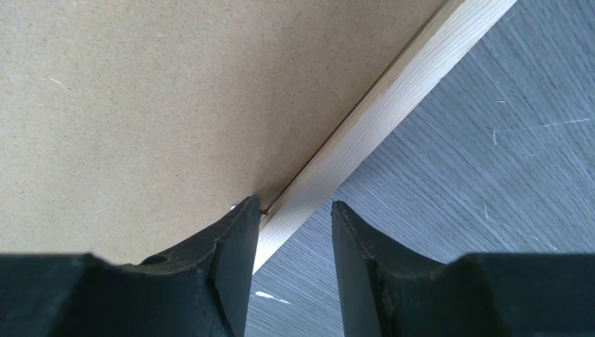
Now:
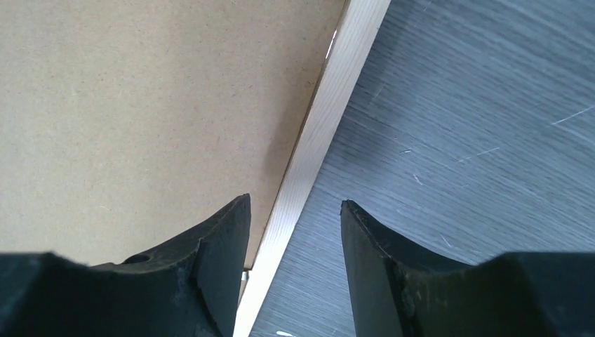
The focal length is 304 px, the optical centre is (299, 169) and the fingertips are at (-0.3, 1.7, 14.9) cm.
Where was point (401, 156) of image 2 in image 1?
[492, 106]
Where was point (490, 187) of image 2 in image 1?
[556, 161]
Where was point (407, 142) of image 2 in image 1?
[506, 91]
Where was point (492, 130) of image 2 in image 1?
[593, 97]
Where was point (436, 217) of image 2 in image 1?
[490, 184]
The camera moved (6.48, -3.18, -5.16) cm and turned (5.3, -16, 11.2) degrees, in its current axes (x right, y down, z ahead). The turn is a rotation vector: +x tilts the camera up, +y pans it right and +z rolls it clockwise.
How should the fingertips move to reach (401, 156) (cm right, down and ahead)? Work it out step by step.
Same point in image 1: (492, 106)
Lens distortion: small
Corrected for the turn = (492, 106) rotated by (-5.3, 16, -11.2) degrees = (614, 69)
Parallax in x = 614 − 401 = 213 px
Pixels from centre = 614 − 299 = 315 px
Depth = (focal length × move right − pixels from centre × move ahead) / parallax = (304 × 6.48 − 315 × (-5.16)) / 213 = (1969.92 − (-1625.4)) / 213 = 3595.32 / 213 = 16.9 cm
Right of the camera = (x − centre x) × depth / focal length = (401 − 299) × 16.9 / 304 = 5.7 cm
Down from the camera = (y − centre y) × depth / focal length = (156 − 169) × 16.9 / 304 = -0.7 cm
Offset = (right, down, depth) − fingertips = (5.7, -0.7, 16.9) − (-0.3, 1.7, 14.9) = (6.0, -2.4, 2.0) cm
Is that point where the fingertips would close? no
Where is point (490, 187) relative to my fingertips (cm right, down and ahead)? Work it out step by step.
Same point in image 1: (556, 161)
Lens distortion: small
Corrected for the turn = (556, 161) rotated by (-5.3, 16, -11.2) degrees = (742, 113)
Parallax in x = 742 − 490 = 252 px
Pixels from centre = 742 − 299 = 443 px
Depth = (focal length × move right − pixels from centre × move ahead) / parallax = (304 × 6.48 − 443 × (-5.16)) / 252 = (1969.92 − (-2285.88)) / 252 = 4255.8 / 252 = 16.9 cm
Right of the camera ≈ 10.8 cm
Down from the camera ≈ 1.0 cm
Offset = (right, down, depth) − fingertips = (10.8, 1.0, 16.9) − (-0.3, 1.7, 14.9) = (11.1, -0.7, 2.0) cm
Is that point where the fingertips would close? no
